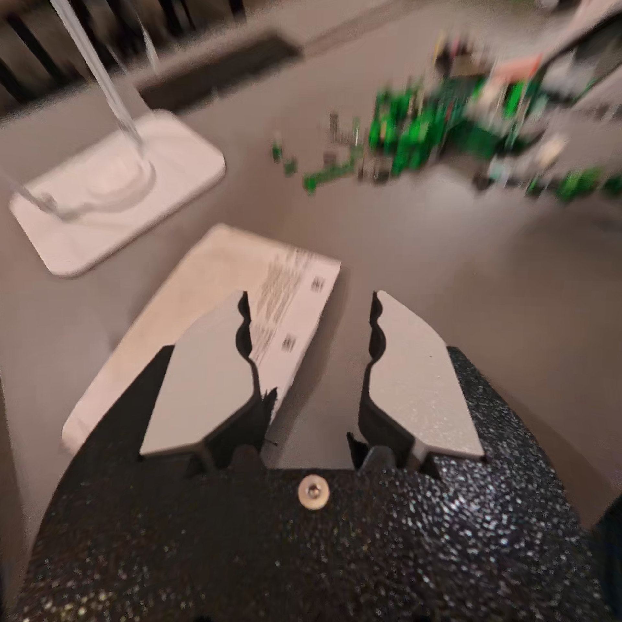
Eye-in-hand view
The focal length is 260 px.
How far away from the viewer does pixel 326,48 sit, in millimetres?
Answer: About 411 mm from the camera.
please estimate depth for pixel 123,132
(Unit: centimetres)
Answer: 35 cm, roughly.
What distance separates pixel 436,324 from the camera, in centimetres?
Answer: Close to 22 cm.
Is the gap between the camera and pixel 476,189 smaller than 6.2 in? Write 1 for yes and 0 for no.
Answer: 0
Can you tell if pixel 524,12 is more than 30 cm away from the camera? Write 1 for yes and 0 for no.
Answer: 1
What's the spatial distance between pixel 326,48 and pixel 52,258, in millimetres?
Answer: That's roughly 485 mm.
